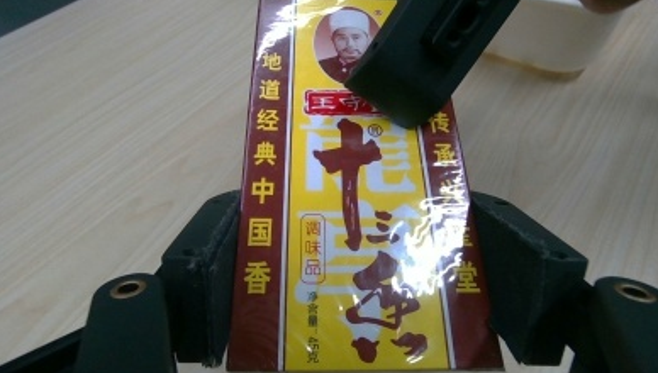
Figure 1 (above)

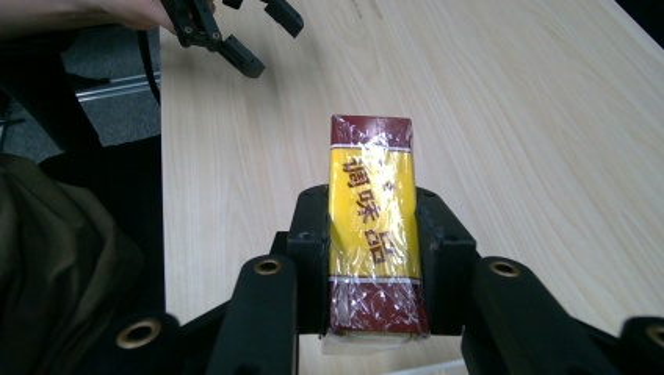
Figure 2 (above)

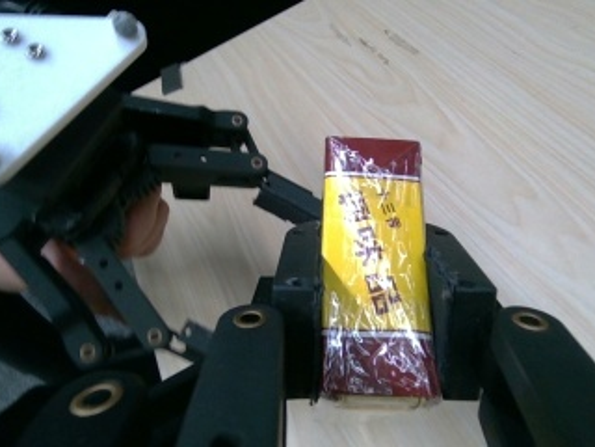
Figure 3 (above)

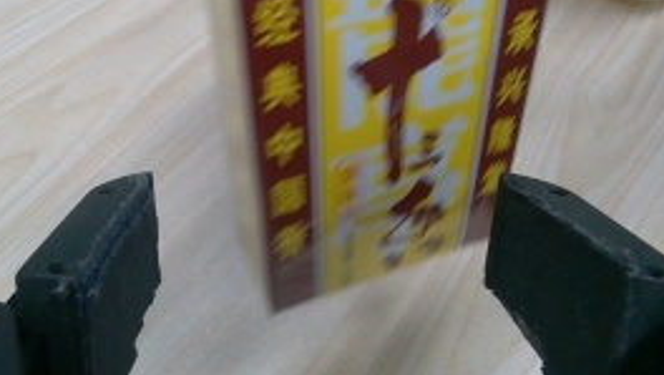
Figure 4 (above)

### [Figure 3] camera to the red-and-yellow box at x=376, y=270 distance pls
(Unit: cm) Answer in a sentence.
Looking through the camera, the red-and-yellow box at x=376, y=270 is about 8.7 cm away.

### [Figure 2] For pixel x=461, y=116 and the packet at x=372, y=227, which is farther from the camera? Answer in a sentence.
Between pixel x=461, y=116 and the packet at x=372, y=227, the more distant from the lens is pixel x=461, y=116.

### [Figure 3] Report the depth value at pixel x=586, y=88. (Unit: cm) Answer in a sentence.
Relative to the camera, pixel x=586, y=88 sits at a depth of 27.4 cm.

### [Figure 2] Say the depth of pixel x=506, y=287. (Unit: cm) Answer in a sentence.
Looking through the camera, pixel x=506, y=287 is about 6.3 cm away.

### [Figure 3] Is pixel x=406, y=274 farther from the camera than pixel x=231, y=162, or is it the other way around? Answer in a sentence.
Out of pixel x=406, y=274 and pixel x=231, y=162, the one further from the camera is pixel x=231, y=162.

